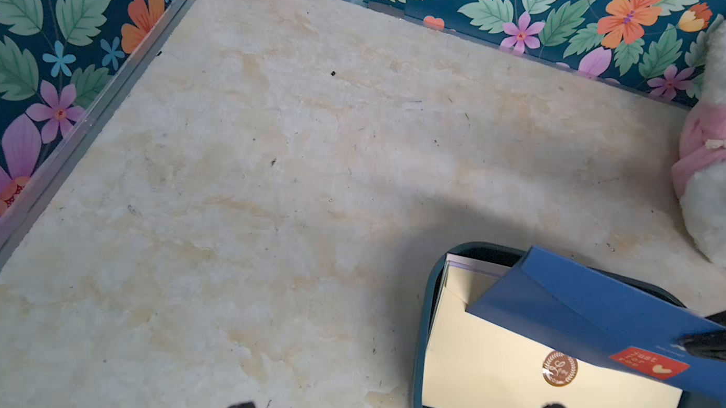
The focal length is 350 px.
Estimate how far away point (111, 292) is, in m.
0.284
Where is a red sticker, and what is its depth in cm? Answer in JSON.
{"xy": [639, 359], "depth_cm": 21.5}
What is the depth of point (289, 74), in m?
0.420
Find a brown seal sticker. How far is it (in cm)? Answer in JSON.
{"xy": [559, 370], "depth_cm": 27.8}
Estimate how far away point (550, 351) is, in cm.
27.0
